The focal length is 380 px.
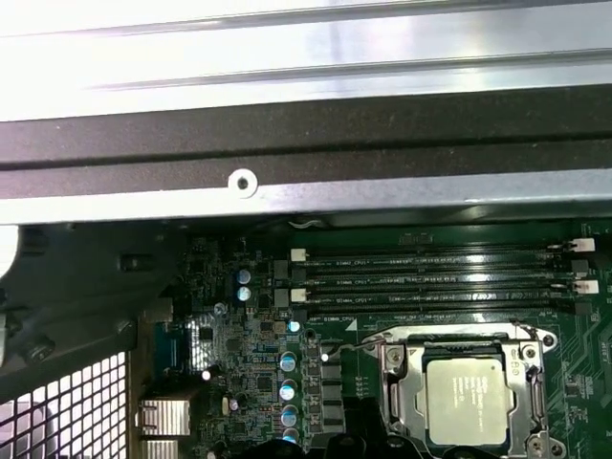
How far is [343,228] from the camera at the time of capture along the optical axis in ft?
0.688

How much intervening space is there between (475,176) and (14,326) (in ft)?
0.337

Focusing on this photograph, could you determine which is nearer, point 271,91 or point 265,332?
point 265,332

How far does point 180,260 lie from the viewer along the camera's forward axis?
17.2cm

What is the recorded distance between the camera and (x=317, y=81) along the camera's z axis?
0.237 meters

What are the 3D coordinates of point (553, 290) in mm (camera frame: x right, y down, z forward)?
(129, 30, 197)

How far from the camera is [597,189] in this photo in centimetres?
6.1

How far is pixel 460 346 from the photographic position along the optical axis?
199 mm

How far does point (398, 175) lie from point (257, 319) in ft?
0.537

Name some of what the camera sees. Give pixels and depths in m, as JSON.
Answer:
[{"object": "cpu cover", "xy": [516, 403], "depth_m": 0.191}]

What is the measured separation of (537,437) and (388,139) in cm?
20.4

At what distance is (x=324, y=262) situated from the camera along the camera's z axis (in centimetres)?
20.8

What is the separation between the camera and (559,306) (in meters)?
0.195

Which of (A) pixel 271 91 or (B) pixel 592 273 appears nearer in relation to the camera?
(B) pixel 592 273

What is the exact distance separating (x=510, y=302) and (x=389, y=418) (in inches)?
3.46

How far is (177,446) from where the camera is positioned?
0.599 ft

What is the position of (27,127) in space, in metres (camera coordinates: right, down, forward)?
(-0.049, -0.019, 0.066)

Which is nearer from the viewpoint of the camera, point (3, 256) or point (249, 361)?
point (3, 256)
